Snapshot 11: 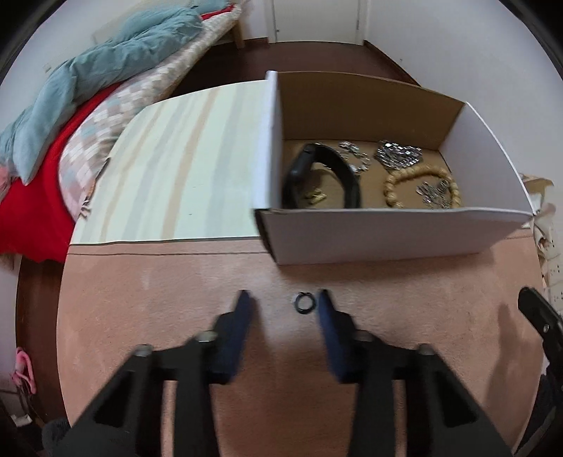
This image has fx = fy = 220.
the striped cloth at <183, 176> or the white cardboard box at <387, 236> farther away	The striped cloth
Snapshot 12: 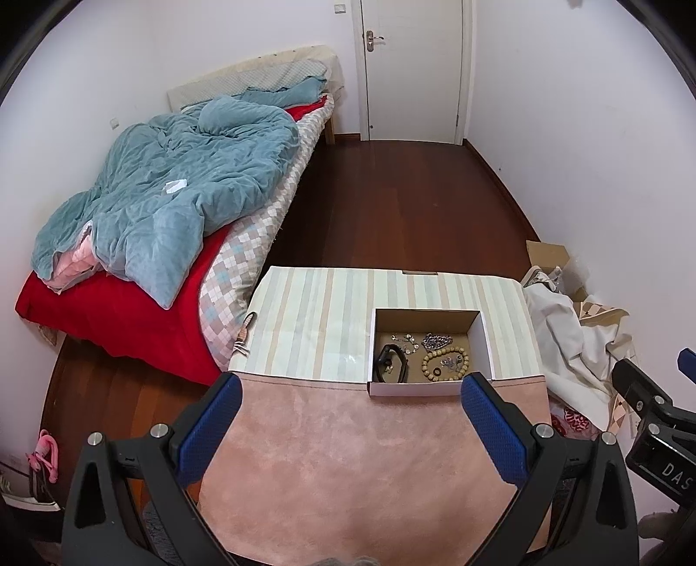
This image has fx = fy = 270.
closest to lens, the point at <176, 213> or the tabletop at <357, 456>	The tabletop at <357, 456>
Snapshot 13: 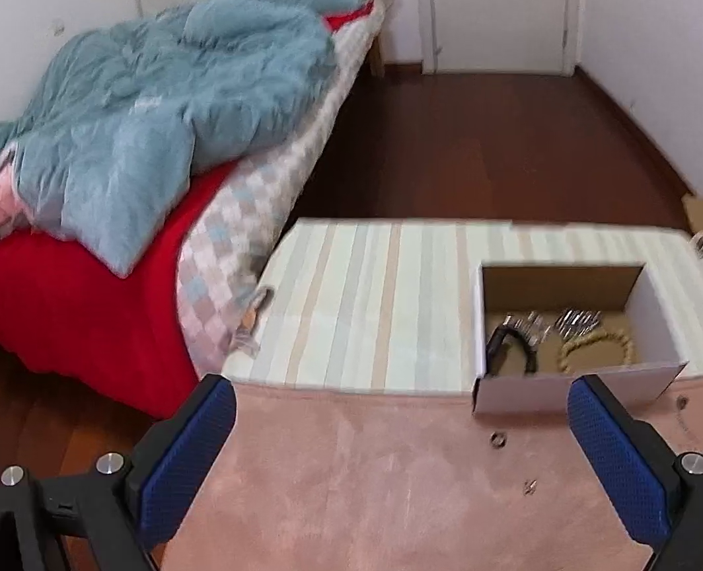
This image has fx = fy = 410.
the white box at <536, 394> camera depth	29.3 centimetres
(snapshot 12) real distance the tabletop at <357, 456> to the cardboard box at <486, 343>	25.5 centimetres
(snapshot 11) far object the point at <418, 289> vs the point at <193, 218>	The point at <193, 218>
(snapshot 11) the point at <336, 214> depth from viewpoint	7.4 centimetres
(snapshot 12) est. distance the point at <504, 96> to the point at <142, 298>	205.9 centimetres
